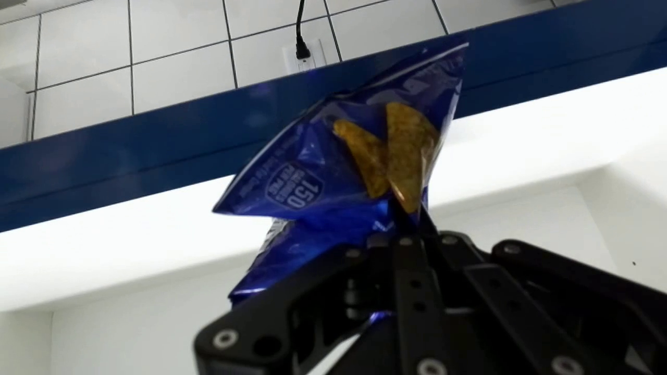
1. Could you check if the packet seen at (312,172) is closer to the camera than 33 cm?
yes
2. Please report the distance between the lens and the surface at (119,130). (in cm)
30.4
3. How far back from the surface at (480,84) is the surface at (619,178) along the optical axis, in cm?
19.2
4. Depth of the surface at (39,332) from the viewer, in cm?
54.9
5. Distance of the surface at (588,16) from the lens, in cm?
29.9
